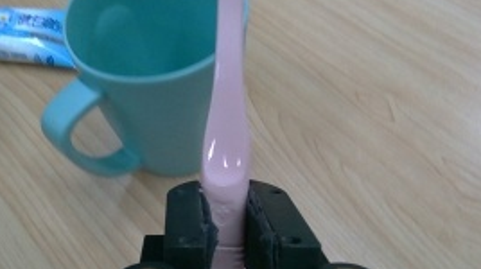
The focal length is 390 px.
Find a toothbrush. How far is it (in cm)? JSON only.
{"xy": [225, 160], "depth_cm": 9.6}
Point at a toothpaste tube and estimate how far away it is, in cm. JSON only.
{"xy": [11, 34], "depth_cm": 29.3}
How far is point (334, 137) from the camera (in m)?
0.256
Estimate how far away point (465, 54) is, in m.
0.276
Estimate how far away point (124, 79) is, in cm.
15.8
